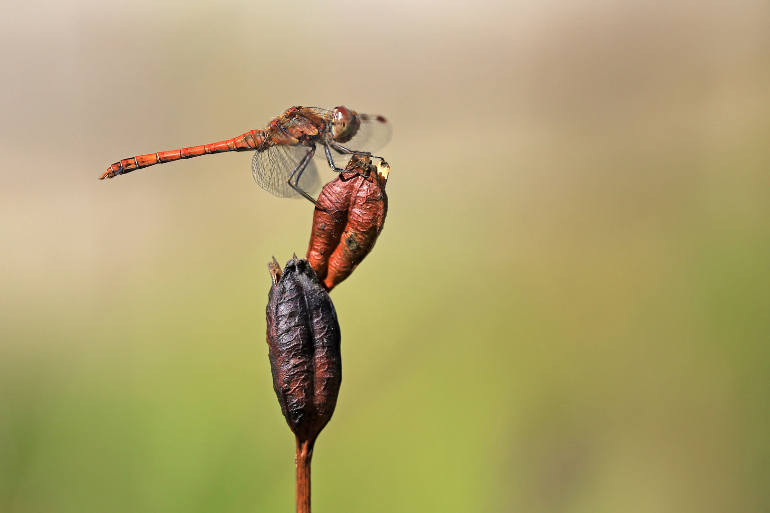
Q1. Give the true size of the reddish brown seed pod at pixel (348, 220) along its longest axis. Measure in cm.
A1. 2.1 cm.

Q2. I'm curious how wide the dried seed pod at pixel (303, 347) is. Measure in cm.
A2. 1.0 cm.

Q3. Measure longest side of the dried seed pod at pixel (303, 347). Measure in cm.
A3. 2.7 cm.

Q4. Width across the reddish brown seed pod at pixel (348, 220), please. Measure in cm.
A4. 1.1 cm.

Q5. Tell me the distance between the camera and the dried seed pod at pixel (303, 347). Measure in cm.
A5. 9.4 cm.

Q6. Straight-line distance, the reddish brown seed pod at pixel (348, 220) to the dried seed pod at pixel (303, 347)? Measure in cm.
A6. 2.2 cm.

